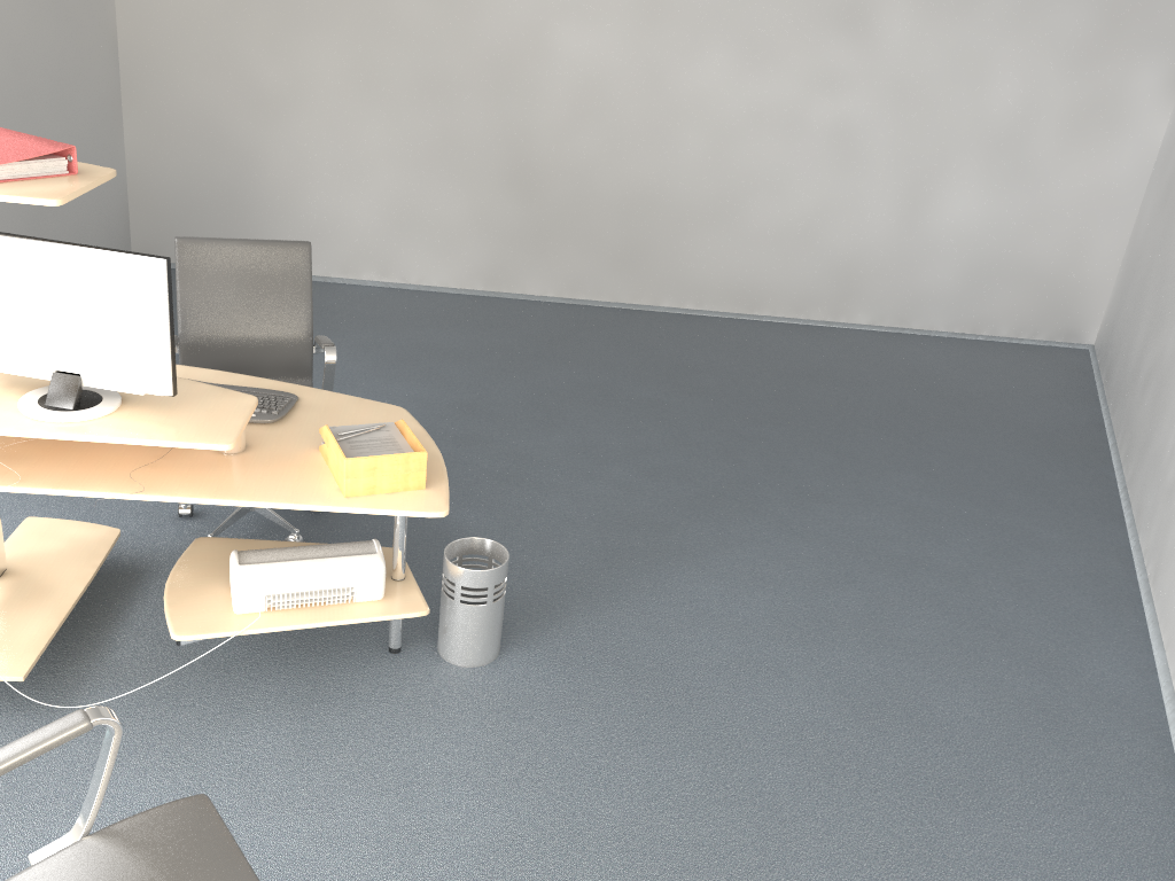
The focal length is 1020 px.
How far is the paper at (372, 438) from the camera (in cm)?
287.5
